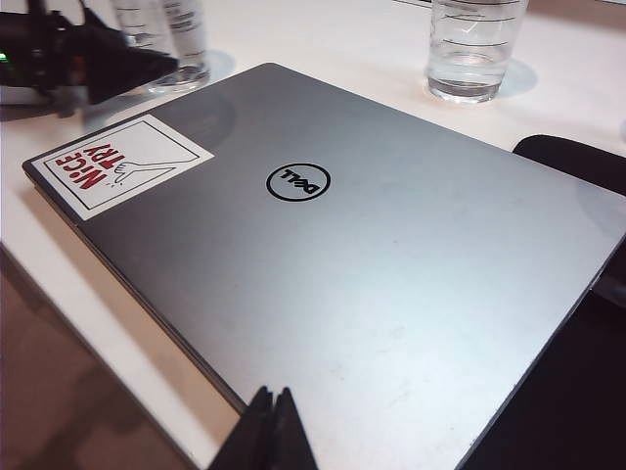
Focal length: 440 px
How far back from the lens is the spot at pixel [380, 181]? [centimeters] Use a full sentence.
Along the camera's viewing axis, the spot at pixel [380, 181] is 27.2 cm out.
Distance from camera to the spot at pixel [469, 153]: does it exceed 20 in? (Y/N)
N
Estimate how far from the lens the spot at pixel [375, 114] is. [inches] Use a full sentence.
The spot at pixel [375, 114] lies at roughly 13.2 in from the camera.
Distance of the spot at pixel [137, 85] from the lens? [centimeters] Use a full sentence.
The depth of the spot at pixel [137, 85] is 39.3 cm.
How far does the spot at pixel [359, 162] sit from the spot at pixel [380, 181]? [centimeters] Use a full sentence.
From the spot at pixel [380, 181] to the spot at pixel [359, 162] it is 2.5 cm.
